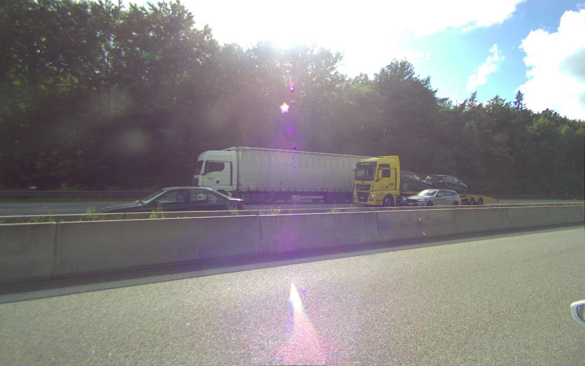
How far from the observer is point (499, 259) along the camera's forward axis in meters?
6.27

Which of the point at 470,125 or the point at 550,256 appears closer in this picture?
the point at 550,256

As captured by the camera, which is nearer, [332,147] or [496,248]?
[496,248]

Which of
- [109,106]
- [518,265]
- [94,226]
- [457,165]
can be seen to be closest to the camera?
[94,226]

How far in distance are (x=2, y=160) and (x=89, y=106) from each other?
12.8 m

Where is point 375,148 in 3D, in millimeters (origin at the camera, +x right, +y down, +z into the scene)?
(13676, -5933, 50849)

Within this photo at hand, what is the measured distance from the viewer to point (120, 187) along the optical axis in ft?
90.8

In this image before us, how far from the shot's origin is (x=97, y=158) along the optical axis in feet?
100.0

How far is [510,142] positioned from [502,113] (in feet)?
28.5

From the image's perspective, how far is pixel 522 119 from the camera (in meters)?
76.3

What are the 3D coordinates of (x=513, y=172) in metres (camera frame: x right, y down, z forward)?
(49.81, -2.84, 68.38)

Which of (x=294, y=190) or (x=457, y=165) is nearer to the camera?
(x=294, y=190)

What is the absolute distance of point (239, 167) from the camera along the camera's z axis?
69.9 ft

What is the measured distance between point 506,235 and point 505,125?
77.7 m

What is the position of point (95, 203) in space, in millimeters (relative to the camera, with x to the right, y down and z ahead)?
(-11916, 1066, 17965)

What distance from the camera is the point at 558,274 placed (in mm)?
5357

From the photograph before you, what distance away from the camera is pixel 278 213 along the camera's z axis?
6.80 m

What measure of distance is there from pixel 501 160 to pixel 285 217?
7134 centimetres

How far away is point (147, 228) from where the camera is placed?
5.36 m

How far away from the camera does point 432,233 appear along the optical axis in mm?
9232

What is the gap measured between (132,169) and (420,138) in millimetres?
55599

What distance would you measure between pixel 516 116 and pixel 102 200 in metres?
93.0

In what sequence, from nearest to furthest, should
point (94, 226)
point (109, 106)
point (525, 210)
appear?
point (94, 226)
point (525, 210)
point (109, 106)
